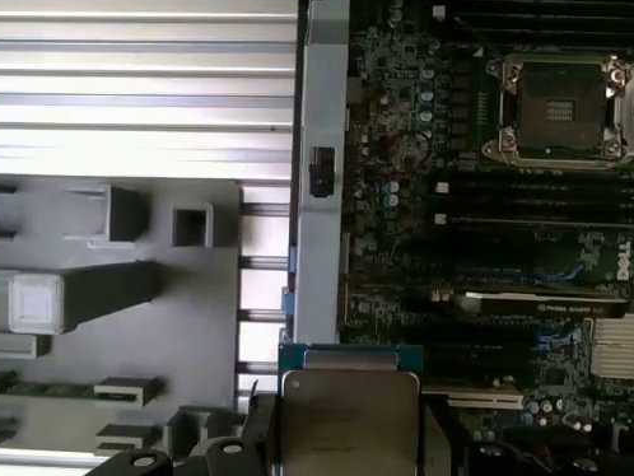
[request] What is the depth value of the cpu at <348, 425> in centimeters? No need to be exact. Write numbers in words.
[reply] Fifteen centimetres
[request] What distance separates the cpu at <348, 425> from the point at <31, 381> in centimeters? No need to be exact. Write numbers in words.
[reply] Thirty-two centimetres
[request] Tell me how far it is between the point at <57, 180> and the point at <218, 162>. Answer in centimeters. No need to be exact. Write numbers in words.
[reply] Twelve centimetres
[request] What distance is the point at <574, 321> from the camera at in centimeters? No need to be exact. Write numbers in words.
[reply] Thirty-four centimetres
